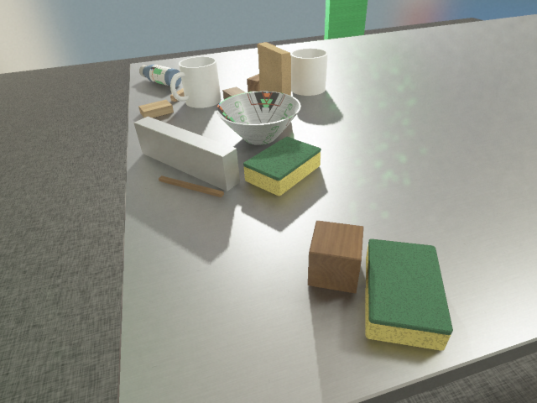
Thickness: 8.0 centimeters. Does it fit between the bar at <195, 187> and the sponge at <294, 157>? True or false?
False.
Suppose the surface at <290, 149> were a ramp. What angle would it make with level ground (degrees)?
0°.
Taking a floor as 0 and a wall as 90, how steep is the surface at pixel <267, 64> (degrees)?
90°.
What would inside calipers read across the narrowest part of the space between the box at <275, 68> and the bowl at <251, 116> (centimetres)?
1.8 centimeters.
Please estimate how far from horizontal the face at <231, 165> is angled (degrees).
90°.
